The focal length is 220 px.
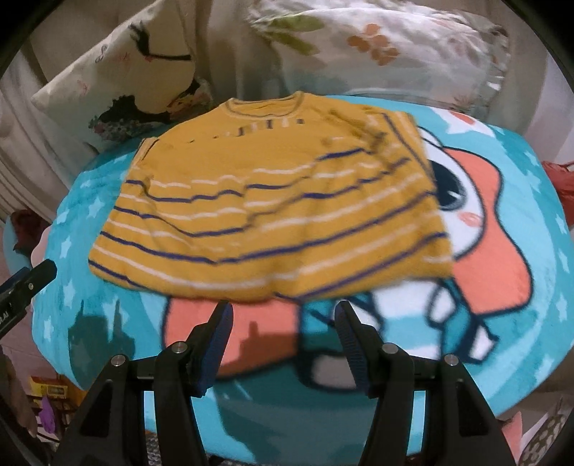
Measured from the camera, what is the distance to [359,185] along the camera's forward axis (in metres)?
0.198

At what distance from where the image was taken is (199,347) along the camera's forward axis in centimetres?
7.6

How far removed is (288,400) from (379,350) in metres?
0.119

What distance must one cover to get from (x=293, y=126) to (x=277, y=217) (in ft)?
0.509

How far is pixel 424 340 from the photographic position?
15.1cm

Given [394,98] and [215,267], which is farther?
[394,98]

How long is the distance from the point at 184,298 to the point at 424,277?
0.231 metres

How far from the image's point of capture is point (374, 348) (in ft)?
0.246

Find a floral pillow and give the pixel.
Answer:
(387,47)

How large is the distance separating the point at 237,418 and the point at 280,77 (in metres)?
0.510

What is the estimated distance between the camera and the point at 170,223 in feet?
0.679

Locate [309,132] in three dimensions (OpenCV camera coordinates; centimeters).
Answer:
(3.2, -13.8, 24.1)

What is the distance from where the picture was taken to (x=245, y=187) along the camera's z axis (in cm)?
20.5

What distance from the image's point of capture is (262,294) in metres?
0.170

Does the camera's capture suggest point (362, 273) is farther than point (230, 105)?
No

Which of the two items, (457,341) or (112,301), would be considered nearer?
(457,341)

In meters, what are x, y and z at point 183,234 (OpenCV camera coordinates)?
(-0.097, -0.012, 0.199)

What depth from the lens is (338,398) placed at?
14.3 centimetres
